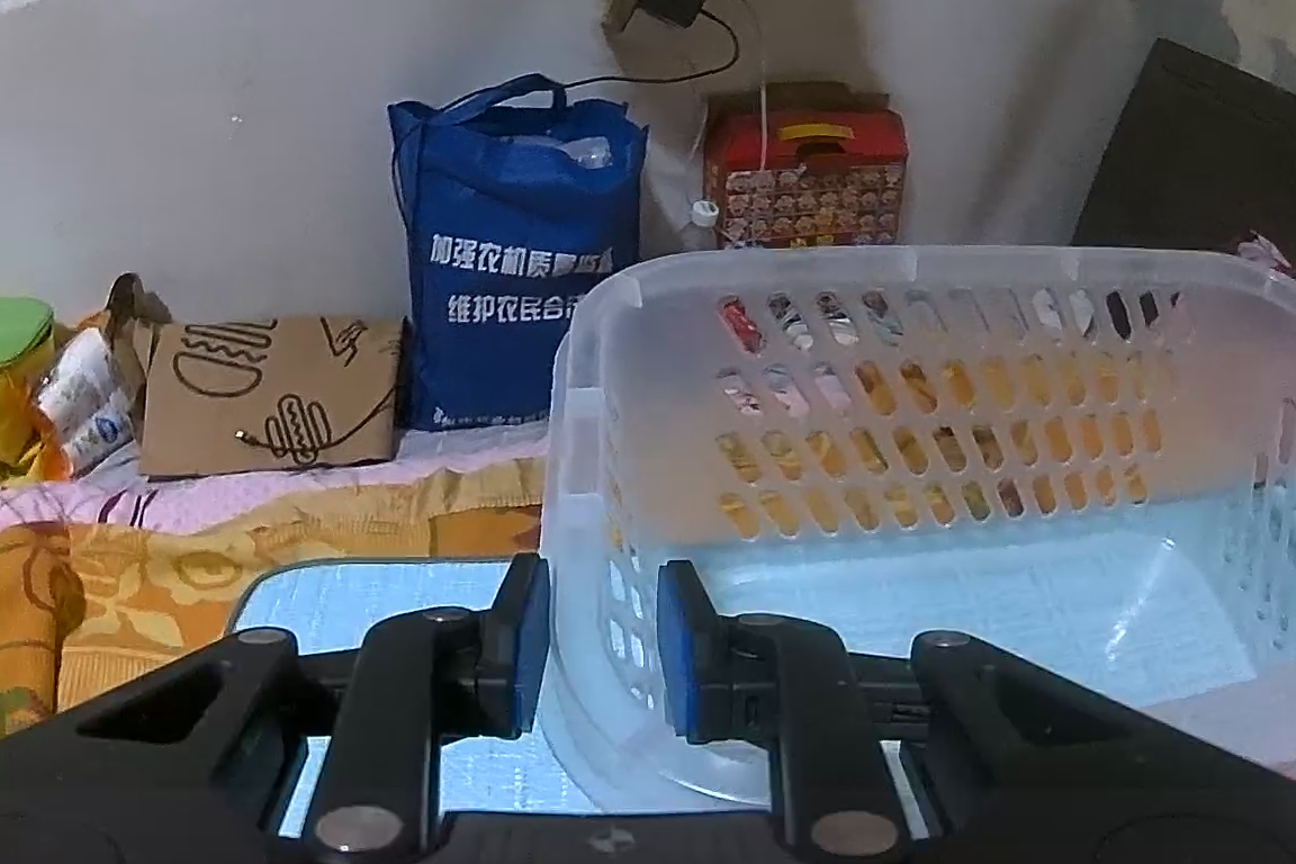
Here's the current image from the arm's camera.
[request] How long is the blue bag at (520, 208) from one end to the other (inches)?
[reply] close to 14.6 in
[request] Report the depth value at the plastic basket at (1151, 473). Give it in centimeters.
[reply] Roughly 28.8 cm from the viewpoint.
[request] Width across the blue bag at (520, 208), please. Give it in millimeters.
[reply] Roughly 239 mm.
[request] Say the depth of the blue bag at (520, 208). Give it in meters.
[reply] 0.814 m or so.
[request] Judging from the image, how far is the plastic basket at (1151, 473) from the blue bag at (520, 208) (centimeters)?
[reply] Close to 64.4 cm.
